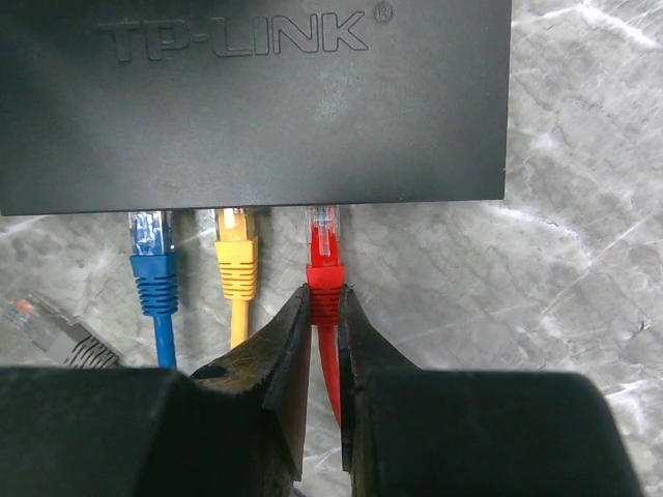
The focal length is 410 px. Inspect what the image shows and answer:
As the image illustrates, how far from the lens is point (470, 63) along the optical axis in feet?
0.379

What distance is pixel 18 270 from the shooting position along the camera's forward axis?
0.158 m

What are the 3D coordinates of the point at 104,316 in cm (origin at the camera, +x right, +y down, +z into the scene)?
(-9.3, 2.8, 16.1)

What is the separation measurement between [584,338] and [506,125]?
0.305 ft

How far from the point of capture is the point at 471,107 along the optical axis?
118 millimetres

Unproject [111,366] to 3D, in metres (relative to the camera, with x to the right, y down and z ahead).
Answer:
(-0.091, 0.048, 0.161)

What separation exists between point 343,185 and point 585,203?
92 millimetres

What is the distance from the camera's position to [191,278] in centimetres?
15.7

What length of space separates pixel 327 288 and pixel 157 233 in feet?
0.198

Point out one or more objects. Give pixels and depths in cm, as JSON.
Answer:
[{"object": "blue plug", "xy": [152, 269], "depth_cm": 13.8}, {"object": "switch", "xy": [259, 104], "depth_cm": 11.8}, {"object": "yellow plug", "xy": [236, 259], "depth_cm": 13.9}, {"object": "grey plug", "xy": [41, 321], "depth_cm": 16.2}, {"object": "red plug", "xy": [324, 271], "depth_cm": 14.2}]

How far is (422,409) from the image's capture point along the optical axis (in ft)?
0.105

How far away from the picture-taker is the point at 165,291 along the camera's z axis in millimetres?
141

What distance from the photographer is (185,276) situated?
0.157 m

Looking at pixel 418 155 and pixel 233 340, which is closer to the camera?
pixel 418 155

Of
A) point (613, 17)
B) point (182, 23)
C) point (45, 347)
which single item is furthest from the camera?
point (45, 347)

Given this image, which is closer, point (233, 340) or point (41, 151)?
point (41, 151)

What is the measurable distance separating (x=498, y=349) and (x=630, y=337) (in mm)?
51

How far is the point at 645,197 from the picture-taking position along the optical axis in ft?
0.478
